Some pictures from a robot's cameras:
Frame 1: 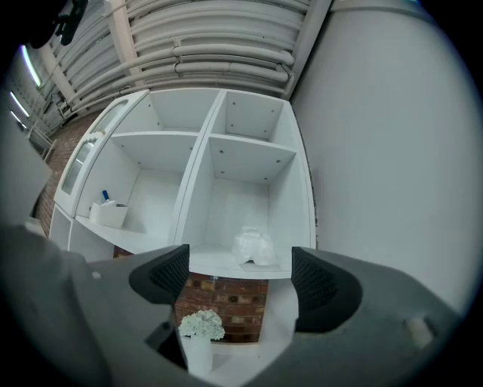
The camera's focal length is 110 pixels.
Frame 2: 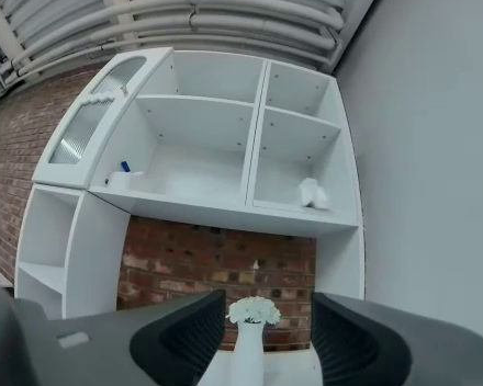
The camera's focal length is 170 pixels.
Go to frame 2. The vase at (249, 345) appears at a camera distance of 0.332 m.
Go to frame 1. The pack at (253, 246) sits 0.193 m from the camera.
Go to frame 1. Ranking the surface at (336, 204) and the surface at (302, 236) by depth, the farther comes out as the surface at (336, 204).
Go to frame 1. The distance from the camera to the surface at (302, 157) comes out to 0.297 m.
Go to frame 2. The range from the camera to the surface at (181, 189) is 0.619 m.
